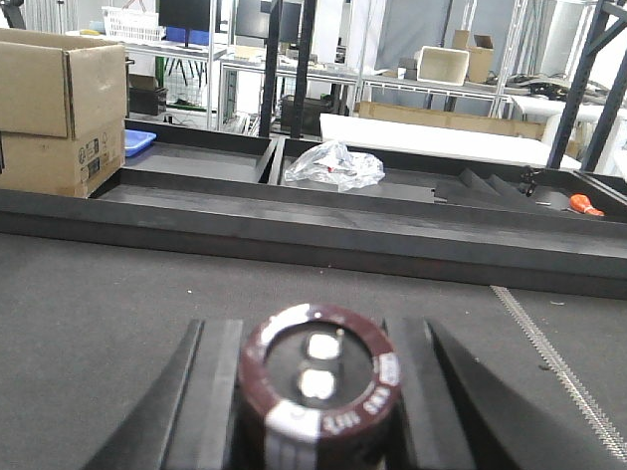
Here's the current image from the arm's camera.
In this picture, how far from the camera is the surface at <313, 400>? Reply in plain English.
The depth of the surface at <313, 400> is 8.6 cm.
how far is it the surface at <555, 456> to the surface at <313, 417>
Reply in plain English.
The vector from the surface at <555, 456> to the surface at <313, 417> has a length of 3.7 cm.
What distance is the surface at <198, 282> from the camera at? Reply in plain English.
The camera depth at the surface at <198, 282> is 73.3 cm.
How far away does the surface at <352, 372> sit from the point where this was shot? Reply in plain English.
The camera is separated from the surface at <352, 372> by 9.1 cm.
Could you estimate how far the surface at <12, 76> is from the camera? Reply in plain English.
The distance between the lens and the surface at <12, 76> is 72.2 cm.
